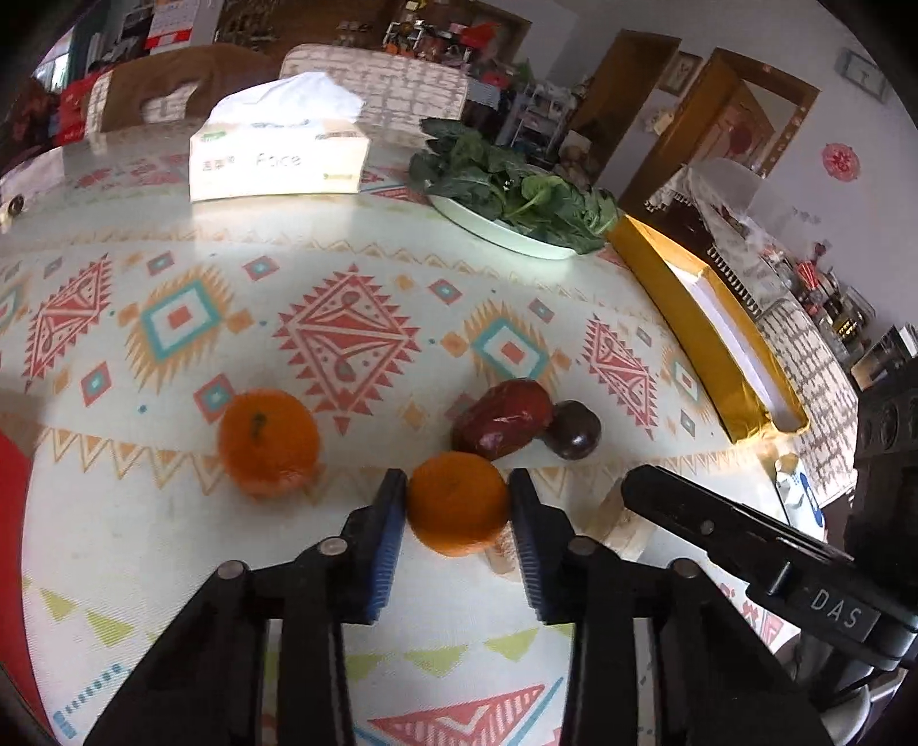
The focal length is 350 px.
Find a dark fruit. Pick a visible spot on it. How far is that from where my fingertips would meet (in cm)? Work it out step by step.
Where the fingertips would meet: at (457, 479), depth ≈ 13.1 cm
Dark fruit: at (575, 431), depth ≈ 15.6 cm
Ahead = object depth − fingertip depth = 15.6 − 13.1 = 2.5 cm
Right of the fingertips ≈ 5.4 cm
Down from the fingertips ≈ -1.4 cm
Total distance = √(ahead² + right² + down²) = √(2.5² + 5.4² + (-1.4)²) = 6.1 cm
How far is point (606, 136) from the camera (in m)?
2.492
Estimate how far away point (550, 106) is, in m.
2.741
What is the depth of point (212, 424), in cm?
11.6
